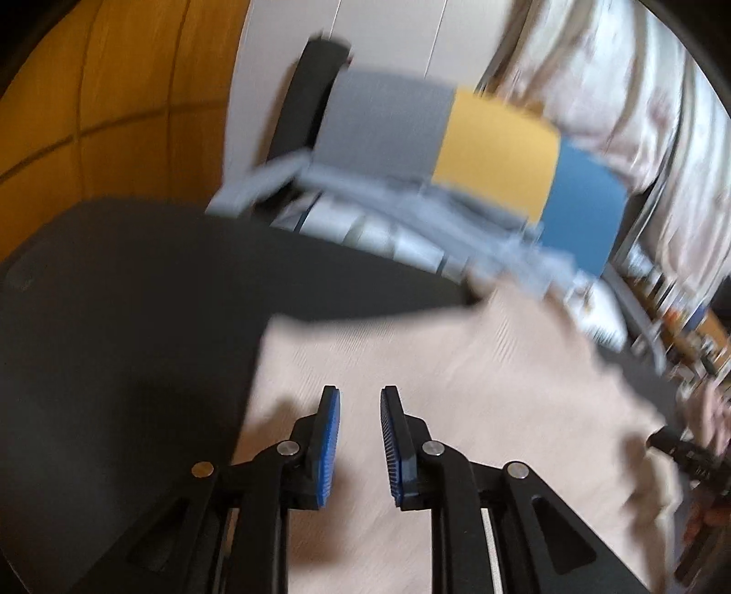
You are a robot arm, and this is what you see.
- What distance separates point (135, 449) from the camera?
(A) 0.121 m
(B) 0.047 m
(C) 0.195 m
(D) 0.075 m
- A
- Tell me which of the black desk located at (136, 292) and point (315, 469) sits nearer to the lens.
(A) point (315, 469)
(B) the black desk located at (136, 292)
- A
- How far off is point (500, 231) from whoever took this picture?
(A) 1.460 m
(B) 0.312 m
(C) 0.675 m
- C
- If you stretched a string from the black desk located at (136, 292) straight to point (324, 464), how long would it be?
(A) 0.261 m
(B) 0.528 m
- A
